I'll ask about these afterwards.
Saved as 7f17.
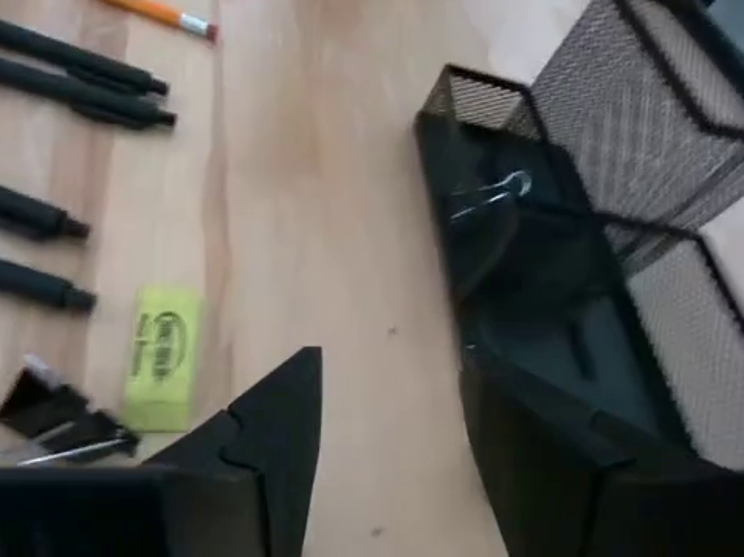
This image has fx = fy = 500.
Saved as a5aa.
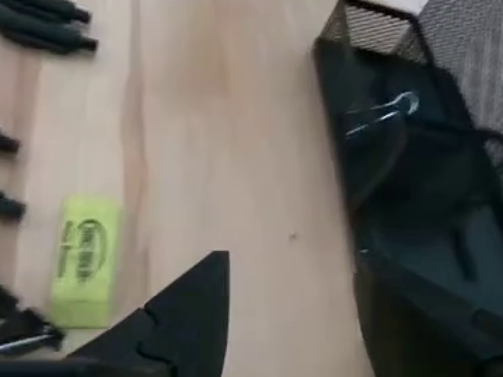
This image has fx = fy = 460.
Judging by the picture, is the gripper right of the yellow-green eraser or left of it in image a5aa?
right
